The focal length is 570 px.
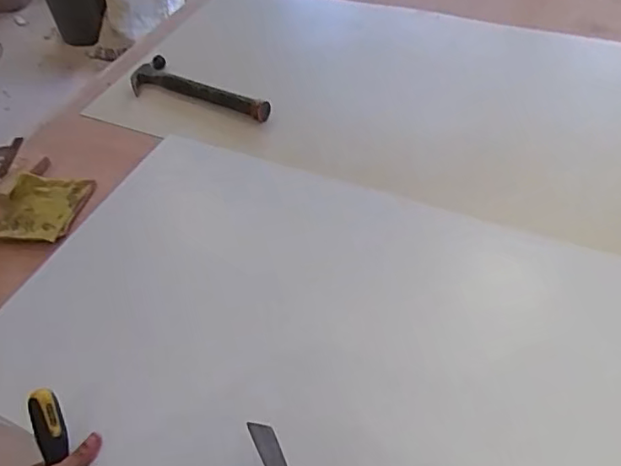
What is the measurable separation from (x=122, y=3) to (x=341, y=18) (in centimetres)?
126.8

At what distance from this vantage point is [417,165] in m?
1.183

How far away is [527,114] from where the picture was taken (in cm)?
110.2

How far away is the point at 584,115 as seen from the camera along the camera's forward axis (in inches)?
42.18

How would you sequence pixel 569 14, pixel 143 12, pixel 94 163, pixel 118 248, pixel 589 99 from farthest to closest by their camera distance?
pixel 143 12 > pixel 569 14 > pixel 589 99 > pixel 94 163 > pixel 118 248

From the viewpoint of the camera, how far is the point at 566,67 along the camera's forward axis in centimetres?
106.8

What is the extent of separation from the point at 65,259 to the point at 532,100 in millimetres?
887

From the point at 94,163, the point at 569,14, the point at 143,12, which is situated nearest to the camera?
the point at 94,163

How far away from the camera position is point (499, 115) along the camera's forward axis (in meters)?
1.104

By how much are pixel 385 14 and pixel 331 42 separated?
0.401ft

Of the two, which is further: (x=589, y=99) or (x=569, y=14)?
(x=569, y=14)

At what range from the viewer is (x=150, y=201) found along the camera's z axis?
2.910 feet

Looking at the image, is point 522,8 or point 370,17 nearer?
point 370,17

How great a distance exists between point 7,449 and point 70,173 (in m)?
0.935

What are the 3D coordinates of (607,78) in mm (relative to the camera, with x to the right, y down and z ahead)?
(558, -291, 1065)

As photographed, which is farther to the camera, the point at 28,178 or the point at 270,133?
the point at 270,133

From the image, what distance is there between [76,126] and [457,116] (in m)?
0.723

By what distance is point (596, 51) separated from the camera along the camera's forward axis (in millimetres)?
1058

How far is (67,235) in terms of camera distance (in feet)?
2.703

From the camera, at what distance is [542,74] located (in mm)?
1086

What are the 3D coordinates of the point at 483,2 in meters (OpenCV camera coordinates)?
(0.393, -0.525, 1.288)

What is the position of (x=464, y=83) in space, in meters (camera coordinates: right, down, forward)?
(0.302, -0.294, 1.110)

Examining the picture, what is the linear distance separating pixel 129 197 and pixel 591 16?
3.439 ft
